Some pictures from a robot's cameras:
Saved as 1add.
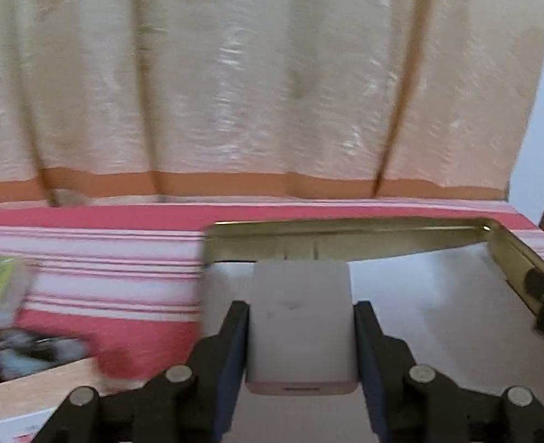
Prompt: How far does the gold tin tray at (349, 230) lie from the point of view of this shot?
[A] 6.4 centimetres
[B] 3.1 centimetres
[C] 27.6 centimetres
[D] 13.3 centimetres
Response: [C]

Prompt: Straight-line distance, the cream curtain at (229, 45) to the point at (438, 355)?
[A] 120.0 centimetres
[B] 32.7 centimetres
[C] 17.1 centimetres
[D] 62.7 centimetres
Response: [B]

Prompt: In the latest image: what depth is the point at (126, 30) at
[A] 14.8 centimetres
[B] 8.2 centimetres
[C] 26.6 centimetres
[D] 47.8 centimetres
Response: [C]

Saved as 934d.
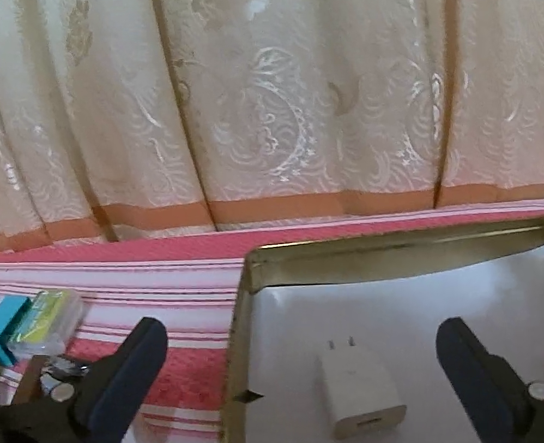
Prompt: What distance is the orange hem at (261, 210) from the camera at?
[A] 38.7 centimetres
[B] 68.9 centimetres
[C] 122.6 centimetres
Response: [A]

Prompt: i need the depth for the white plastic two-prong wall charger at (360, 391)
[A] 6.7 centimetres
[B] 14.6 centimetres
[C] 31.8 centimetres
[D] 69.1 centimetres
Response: [B]

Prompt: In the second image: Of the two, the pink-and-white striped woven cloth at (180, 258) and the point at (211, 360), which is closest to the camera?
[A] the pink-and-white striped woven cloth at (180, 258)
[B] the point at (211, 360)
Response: [B]

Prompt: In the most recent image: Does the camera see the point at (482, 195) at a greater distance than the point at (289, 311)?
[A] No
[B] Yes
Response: [B]

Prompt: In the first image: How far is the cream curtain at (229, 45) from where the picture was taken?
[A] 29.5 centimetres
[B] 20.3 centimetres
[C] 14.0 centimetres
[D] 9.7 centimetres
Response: [A]

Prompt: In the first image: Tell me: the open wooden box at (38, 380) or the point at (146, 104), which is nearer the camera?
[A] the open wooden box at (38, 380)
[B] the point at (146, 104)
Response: [A]

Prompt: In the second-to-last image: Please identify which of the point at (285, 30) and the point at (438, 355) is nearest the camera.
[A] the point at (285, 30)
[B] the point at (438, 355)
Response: [B]

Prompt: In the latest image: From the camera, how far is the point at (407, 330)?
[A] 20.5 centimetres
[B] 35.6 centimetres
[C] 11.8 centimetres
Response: [A]

